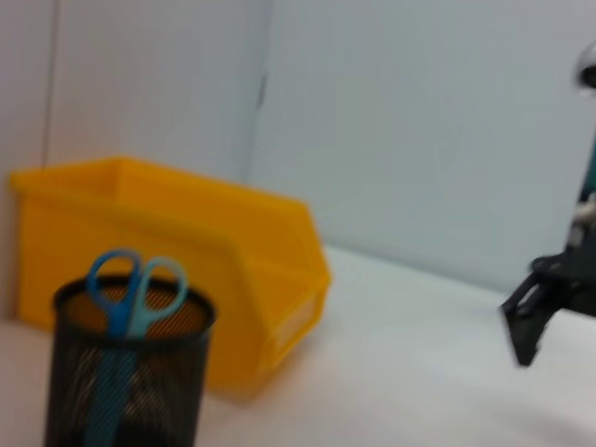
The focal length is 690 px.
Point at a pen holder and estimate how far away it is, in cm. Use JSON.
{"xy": [152, 388], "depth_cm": 33.8}
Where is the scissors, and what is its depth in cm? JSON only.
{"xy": [130, 315], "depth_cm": 37.8}
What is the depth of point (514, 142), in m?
0.80
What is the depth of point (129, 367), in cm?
32.8
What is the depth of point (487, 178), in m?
0.82
